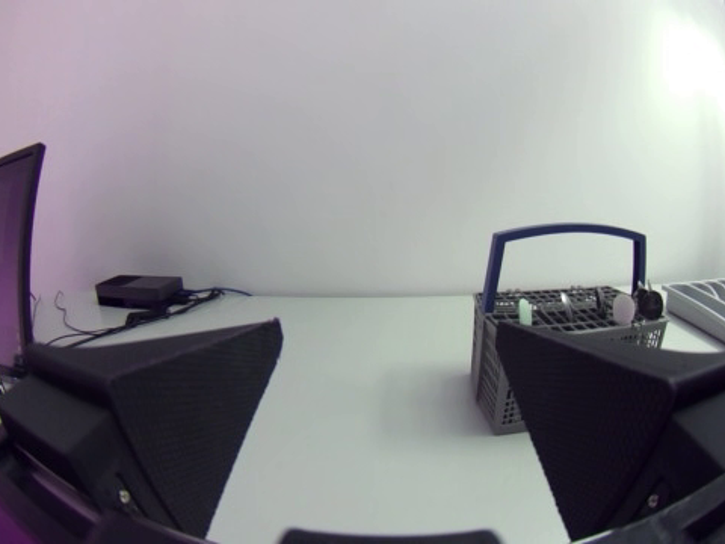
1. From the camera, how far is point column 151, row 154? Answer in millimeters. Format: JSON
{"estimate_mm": 771}
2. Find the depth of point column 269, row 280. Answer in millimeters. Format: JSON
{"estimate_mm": 831}
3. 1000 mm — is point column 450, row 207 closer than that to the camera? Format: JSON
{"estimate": true}
